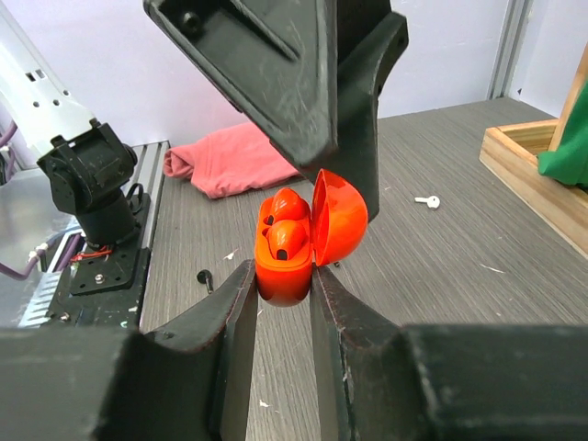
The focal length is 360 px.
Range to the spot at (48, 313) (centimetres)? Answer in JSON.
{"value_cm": 38.6}
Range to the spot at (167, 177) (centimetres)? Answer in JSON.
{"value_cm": 61.0}
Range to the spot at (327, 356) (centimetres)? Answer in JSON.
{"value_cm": 7.6}
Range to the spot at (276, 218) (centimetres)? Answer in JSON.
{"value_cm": 13.7}
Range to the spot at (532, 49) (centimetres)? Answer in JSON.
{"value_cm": 70.0}
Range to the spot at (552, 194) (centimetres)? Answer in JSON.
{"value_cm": 40.7}
